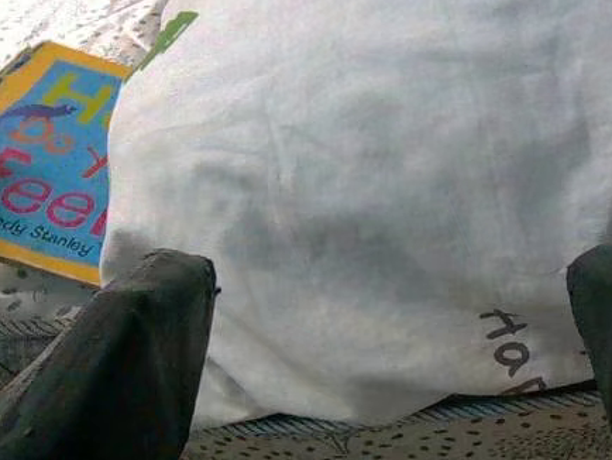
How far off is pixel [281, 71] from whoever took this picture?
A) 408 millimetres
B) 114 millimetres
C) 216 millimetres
C) 216 millimetres
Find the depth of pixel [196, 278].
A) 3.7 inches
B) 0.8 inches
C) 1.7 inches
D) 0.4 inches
A) 3.7 inches
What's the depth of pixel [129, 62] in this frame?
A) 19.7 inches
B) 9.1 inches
A) 19.7 inches
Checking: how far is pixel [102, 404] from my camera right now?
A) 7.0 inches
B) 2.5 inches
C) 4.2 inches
B) 2.5 inches
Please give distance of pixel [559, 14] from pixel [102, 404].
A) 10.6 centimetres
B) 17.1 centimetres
B) 17.1 centimetres
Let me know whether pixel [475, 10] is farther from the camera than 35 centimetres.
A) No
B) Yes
A) No
